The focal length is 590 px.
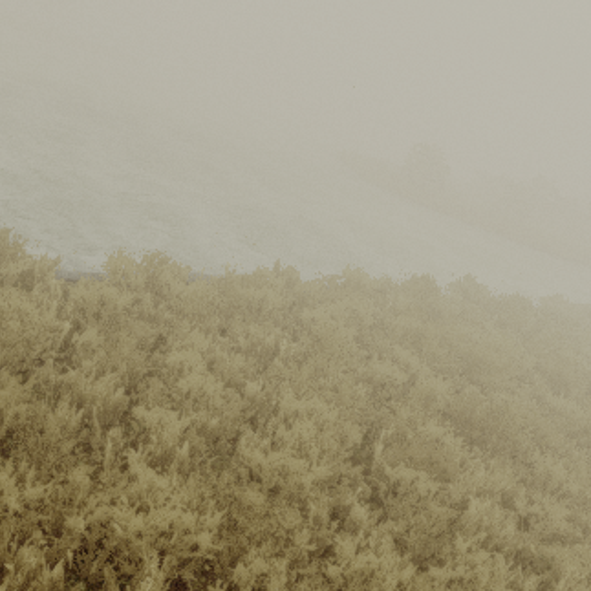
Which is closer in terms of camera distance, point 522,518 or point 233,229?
point 522,518

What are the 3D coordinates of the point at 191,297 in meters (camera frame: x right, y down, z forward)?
(-1.21, -0.01, 6.58)

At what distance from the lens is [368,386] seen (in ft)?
22.8

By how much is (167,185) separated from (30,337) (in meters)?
9.49

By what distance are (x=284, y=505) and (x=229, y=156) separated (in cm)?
1905

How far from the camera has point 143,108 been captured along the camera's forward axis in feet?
86.7

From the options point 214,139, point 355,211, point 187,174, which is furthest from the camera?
point 214,139

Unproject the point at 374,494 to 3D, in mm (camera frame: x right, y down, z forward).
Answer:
(668, 1761, 5689)

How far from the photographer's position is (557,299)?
14.4 m

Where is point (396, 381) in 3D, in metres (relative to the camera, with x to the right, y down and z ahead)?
(1.15, 0.98, 7.38)

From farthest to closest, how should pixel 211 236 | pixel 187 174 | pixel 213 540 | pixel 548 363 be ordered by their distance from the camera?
pixel 187 174 → pixel 211 236 → pixel 548 363 → pixel 213 540

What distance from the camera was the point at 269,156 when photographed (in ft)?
87.1

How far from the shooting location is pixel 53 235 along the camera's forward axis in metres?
8.62

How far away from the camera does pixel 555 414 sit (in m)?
8.86

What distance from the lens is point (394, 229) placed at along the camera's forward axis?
20677mm

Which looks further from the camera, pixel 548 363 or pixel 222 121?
pixel 222 121

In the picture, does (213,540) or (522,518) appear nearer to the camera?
(213,540)

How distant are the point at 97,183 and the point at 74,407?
346 inches

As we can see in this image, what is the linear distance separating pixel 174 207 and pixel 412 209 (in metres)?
16.6

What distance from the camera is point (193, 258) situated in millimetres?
9946

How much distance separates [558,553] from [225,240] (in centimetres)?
804

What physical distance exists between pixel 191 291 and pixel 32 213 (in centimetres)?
383
